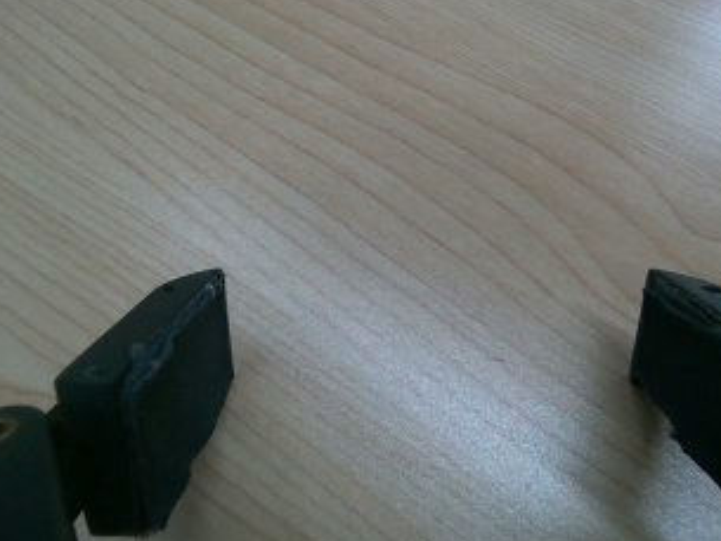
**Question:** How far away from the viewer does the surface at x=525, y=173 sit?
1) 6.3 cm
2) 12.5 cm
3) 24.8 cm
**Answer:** 2

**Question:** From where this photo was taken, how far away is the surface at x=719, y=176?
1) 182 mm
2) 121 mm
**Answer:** 2

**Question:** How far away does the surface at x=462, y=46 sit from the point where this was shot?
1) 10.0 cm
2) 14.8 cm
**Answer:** 2

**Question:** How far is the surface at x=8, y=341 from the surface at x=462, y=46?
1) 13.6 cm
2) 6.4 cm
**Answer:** 1

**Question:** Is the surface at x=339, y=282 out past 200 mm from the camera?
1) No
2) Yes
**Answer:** 1

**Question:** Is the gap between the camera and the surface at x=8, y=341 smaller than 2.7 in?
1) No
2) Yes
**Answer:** 1

